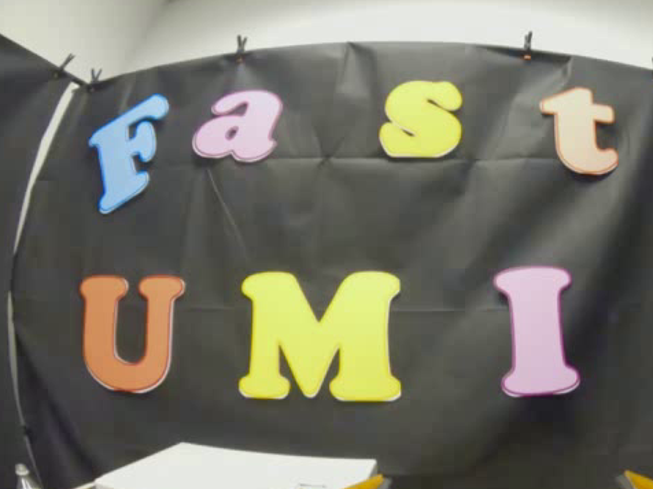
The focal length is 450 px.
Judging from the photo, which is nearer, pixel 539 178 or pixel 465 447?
pixel 465 447

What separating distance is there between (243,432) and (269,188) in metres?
0.610

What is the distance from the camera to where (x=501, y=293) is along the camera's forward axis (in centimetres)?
84.1

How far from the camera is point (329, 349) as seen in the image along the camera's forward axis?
891 millimetres

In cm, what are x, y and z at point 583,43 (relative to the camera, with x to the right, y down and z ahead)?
(67.9, -72.9, 103.3)

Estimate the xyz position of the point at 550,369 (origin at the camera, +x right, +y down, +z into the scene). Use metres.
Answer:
(0.435, 0.279, 0.752)

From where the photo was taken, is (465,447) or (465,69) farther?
(465,69)

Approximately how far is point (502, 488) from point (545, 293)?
481mm

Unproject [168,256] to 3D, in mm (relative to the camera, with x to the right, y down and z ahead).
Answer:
(-389, 19, 1020)

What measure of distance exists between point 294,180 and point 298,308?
33.2 centimetres

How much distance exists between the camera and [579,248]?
820 mm

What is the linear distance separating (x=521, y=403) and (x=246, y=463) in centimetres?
55.9

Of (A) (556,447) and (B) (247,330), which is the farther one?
(B) (247,330)

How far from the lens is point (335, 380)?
2.847 ft

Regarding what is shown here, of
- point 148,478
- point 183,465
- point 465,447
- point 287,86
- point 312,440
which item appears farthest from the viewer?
point 287,86

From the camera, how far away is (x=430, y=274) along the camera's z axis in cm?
89.8

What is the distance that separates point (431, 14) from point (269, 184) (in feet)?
2.489

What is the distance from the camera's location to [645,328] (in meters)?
0.741

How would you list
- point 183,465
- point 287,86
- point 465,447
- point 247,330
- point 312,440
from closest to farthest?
point 183,465 < point 465,447 < point 312,440 < point 247,330 < point 287,86

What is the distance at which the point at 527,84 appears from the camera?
993mm

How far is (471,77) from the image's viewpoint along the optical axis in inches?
40.08

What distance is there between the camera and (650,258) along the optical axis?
0.782 meters

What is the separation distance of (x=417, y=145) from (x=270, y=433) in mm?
787
